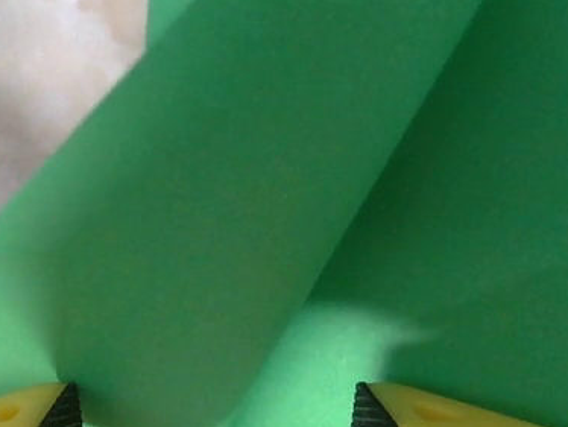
What depth does the camera see the paper at (488,195) at? A rough figure will do. approx. 0.08 m
Tell me how far into the scene the surface at (61,28) sits, measured from the camera. A rough figure will do. approx. 0.12 m
How big is the depth gap between the surface at (9,94) and the surface at (471,321)? A rough figure will do. approx. 0.05 m
